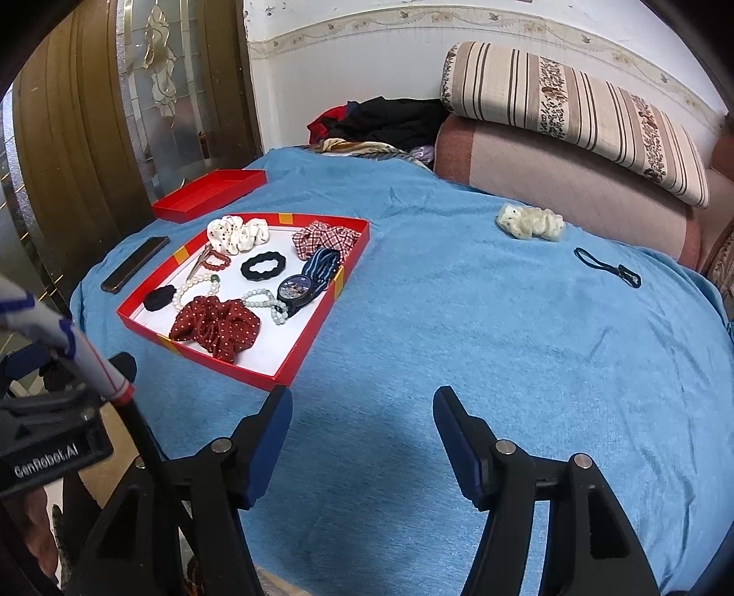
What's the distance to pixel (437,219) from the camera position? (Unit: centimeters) ~43.2 centimeters
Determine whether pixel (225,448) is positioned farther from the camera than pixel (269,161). no
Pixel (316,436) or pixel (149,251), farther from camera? pixel (149,251)
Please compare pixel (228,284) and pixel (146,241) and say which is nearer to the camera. pixel (228,284)
